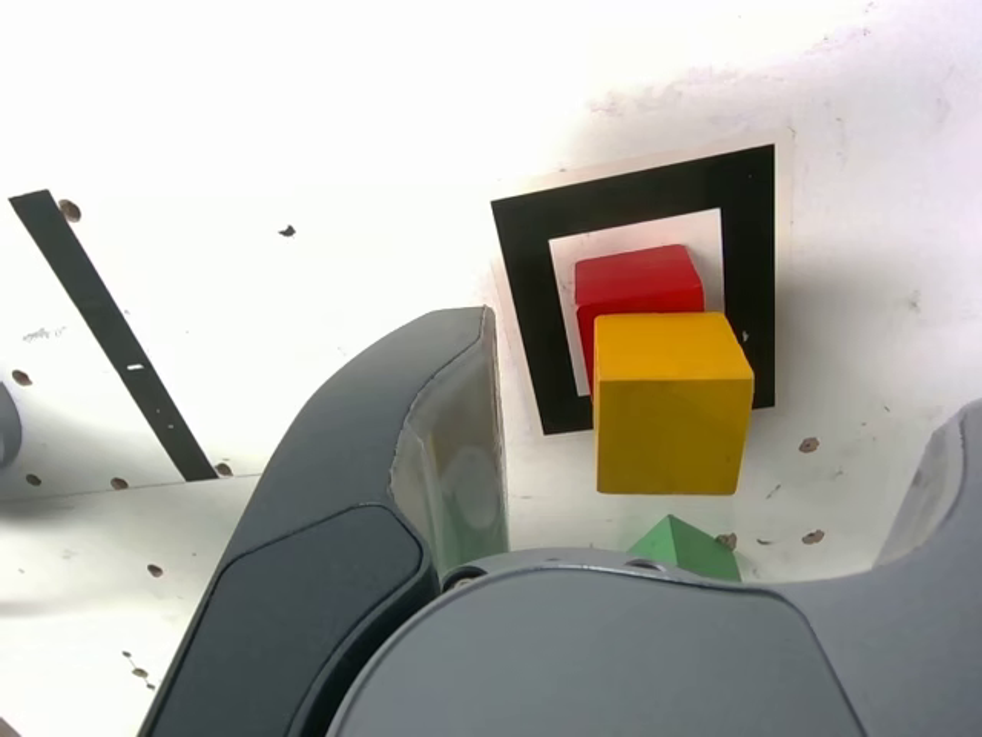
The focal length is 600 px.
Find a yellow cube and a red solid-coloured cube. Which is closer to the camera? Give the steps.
Yellow cube: at (672, 376), depth ~ 15.6 cm
Red solid-coloured cube: at (652, 280), depth ~ 19.6 cm
Comparison: 15.6 < 19.6
Closer to the camera: yellow cube
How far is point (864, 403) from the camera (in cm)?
24.2
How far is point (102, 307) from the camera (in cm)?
26.1
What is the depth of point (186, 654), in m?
0.061
